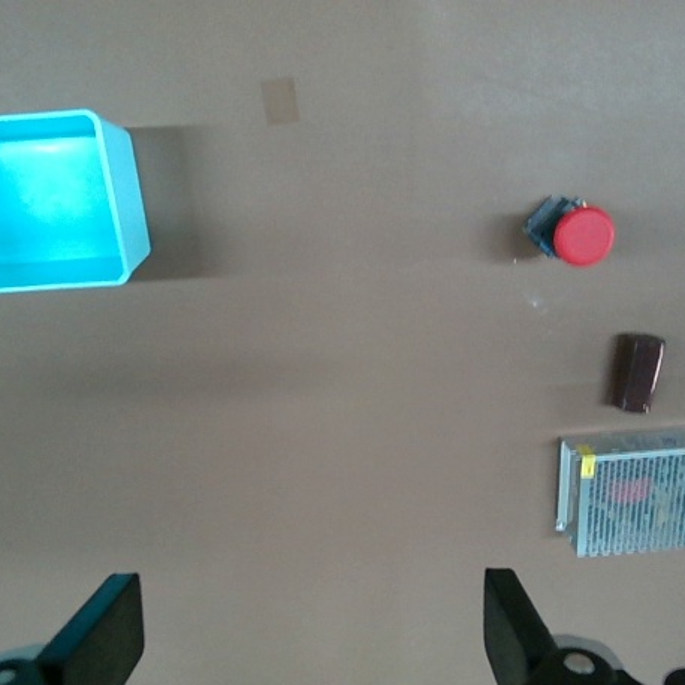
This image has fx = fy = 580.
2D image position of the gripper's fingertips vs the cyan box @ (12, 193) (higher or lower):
lower
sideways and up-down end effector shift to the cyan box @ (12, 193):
left by 245 millimetres, then up by 167 millimetres
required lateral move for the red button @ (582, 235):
right
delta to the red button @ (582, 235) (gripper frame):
right by 156 millimetres, then up by 127 millimetres, then forward by 215 millimetres
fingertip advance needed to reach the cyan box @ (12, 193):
281 millimetres
